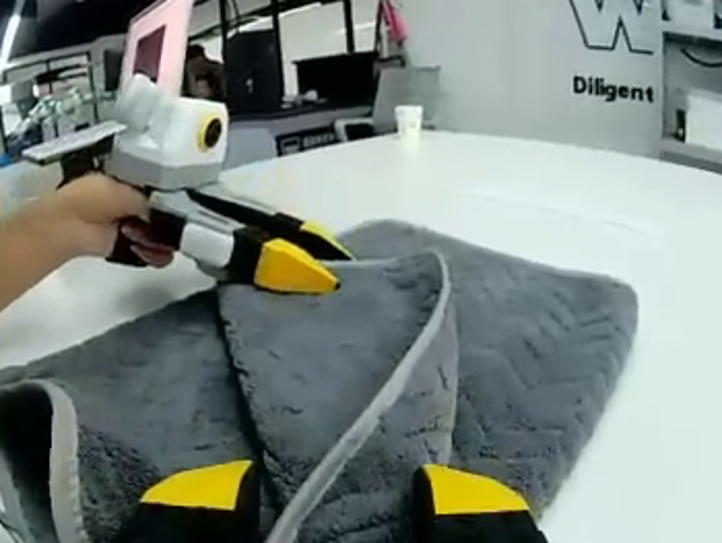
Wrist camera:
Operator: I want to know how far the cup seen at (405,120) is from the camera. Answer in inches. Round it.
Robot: Its depth is about 41 inches.
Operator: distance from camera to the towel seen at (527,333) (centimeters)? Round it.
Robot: It's 23 centimeters away.
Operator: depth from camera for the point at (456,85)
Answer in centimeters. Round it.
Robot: 269 centimeters, roughly.
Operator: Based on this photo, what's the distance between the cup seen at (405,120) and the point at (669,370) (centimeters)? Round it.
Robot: I get 95 centimeters.
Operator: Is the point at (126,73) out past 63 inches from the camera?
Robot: No.
